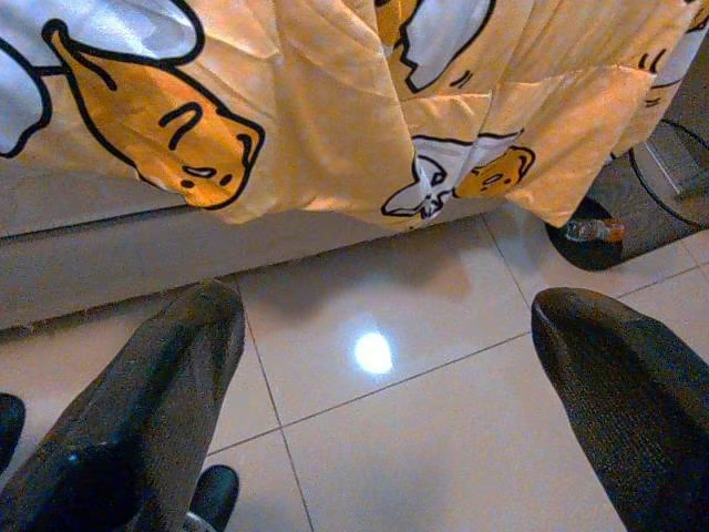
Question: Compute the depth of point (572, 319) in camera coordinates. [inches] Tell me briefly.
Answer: Close to 3.3 inches.

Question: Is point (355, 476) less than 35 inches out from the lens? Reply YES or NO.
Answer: YES.

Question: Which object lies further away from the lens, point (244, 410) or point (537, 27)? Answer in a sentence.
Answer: That would be point (244, 410).

